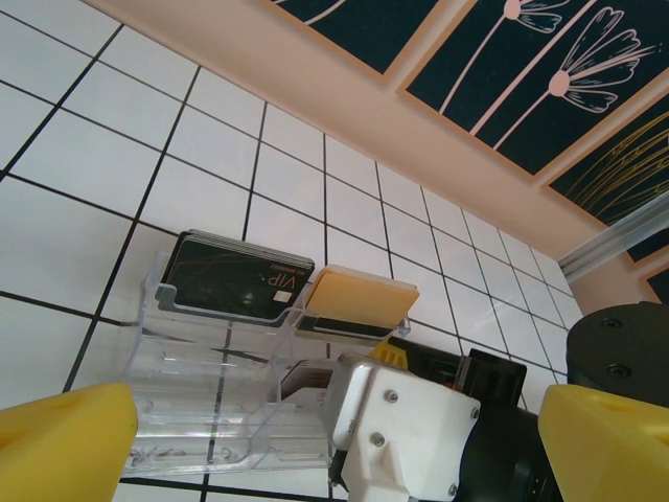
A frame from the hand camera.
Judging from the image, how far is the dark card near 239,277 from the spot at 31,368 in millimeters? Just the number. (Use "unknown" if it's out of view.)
143

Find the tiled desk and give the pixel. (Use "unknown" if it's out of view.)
94,157

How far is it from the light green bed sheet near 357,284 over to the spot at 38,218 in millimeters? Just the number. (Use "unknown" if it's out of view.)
unknown

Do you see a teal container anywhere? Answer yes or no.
No.

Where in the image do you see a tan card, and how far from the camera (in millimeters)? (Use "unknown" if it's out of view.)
350,298, 299 mm

